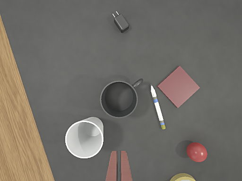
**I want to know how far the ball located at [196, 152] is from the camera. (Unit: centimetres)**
38.5 centimetres.

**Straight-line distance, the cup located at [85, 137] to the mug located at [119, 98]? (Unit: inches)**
6.0 inches.

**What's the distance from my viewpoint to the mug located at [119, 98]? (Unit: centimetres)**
42.6 centimetres.

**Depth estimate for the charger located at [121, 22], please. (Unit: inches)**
15.8 inches.

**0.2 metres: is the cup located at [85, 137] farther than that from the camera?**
Yes.

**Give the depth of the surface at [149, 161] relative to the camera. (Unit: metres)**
0.434 metres.

